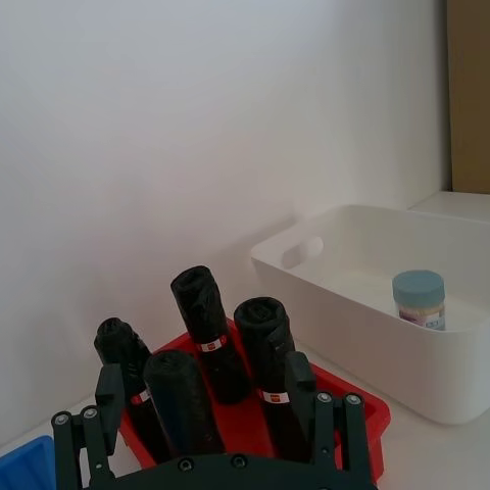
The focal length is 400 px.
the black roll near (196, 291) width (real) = 3.8 centimetres.
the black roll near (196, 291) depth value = 39.2 centimetres.
